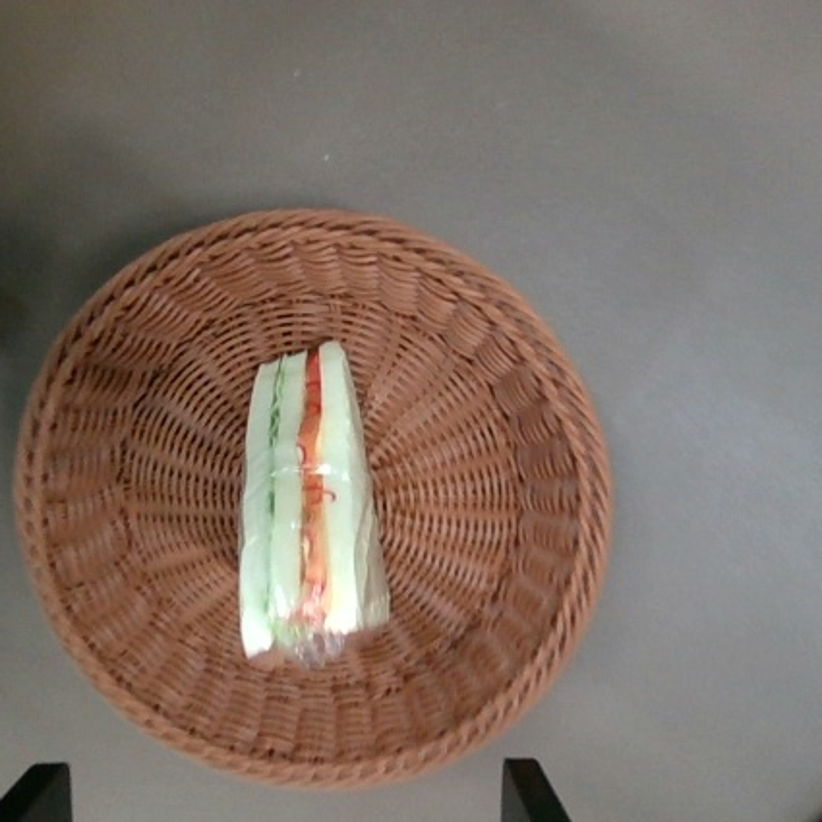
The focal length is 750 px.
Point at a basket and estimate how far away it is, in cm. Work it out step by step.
Position in the image: (484, 436)
Opposite edges: (16, 499), (610, 499)
Apparent size = 610 - 16 = 594 px
True size: about 29.0 cm
Distance from the camera = focal length * true size / apparent size = 750 * 29.0 / 594 = 36.6 cm
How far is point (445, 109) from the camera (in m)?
0.372
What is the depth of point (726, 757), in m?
0.442
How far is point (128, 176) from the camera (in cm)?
38.7
